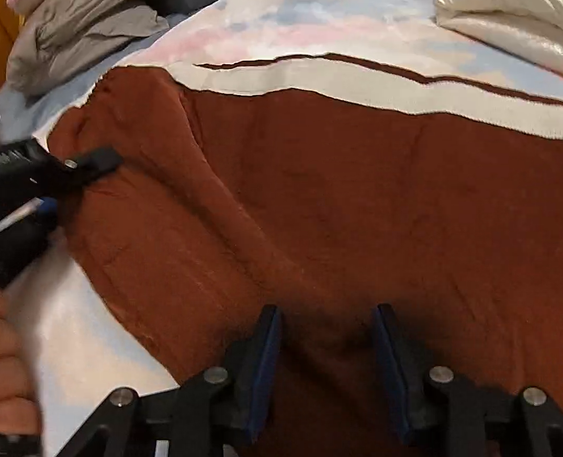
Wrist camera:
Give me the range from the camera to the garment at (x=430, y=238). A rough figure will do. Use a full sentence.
Measured from the camera, the garment at (x=430, y=238) is 11cm away.
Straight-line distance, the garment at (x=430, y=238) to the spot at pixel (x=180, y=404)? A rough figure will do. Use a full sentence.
Measured in 3D, the distance from the garment at (x=430, y=238) to the spot at pixel (x=180, y=404) is 10cm.
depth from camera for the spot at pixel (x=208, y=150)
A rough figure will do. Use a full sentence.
Relative to the camera, the spot at pixel (x=208, y=150) sits at a depth of 17cm.
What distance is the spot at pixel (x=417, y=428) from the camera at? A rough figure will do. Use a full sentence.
The camera is separated from the spot at pixel (x=417, y=428) by 6cm.
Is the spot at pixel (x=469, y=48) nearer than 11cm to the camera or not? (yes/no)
no
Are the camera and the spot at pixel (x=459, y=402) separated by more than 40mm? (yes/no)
yes
